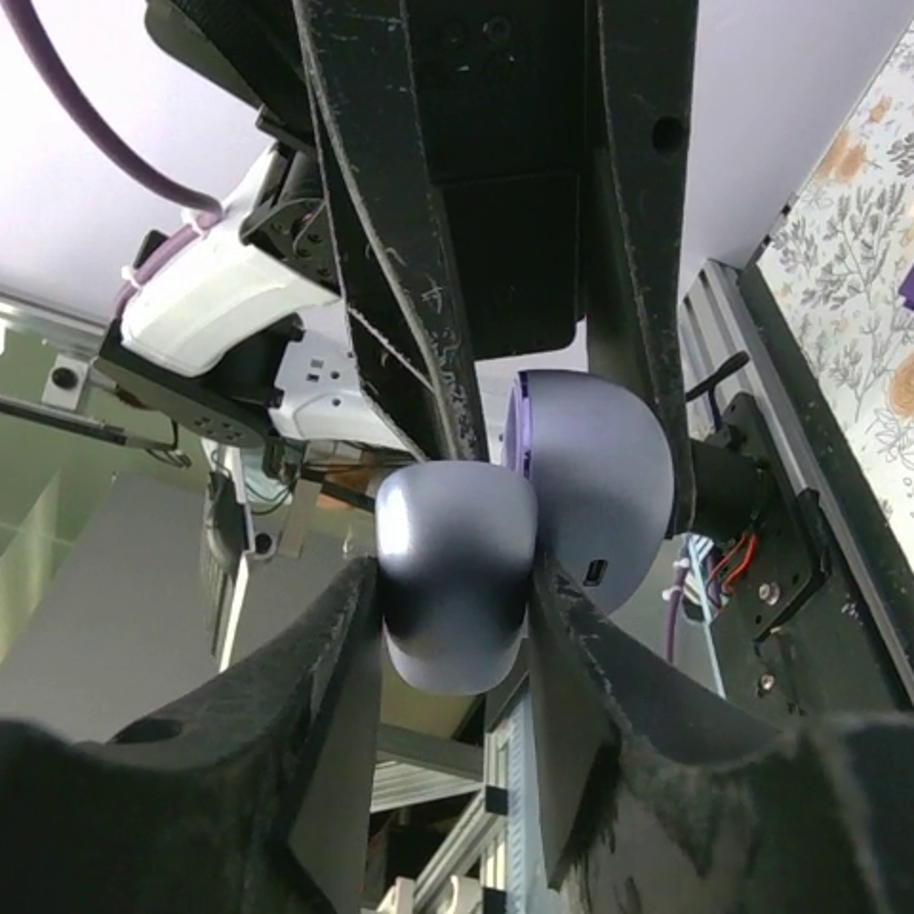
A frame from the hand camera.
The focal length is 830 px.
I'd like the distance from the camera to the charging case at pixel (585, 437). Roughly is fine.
Around 5 inches
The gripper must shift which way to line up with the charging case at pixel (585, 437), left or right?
Right
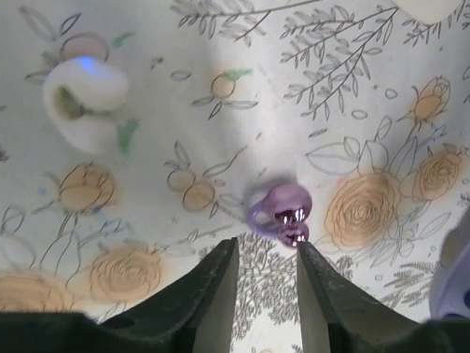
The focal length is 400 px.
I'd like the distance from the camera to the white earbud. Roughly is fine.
Around 4 inches
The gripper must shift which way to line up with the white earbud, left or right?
Left
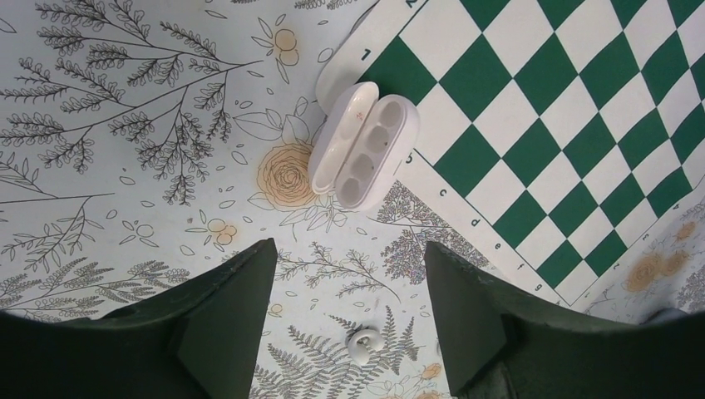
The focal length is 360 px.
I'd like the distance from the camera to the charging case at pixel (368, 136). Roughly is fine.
Around 8 inches
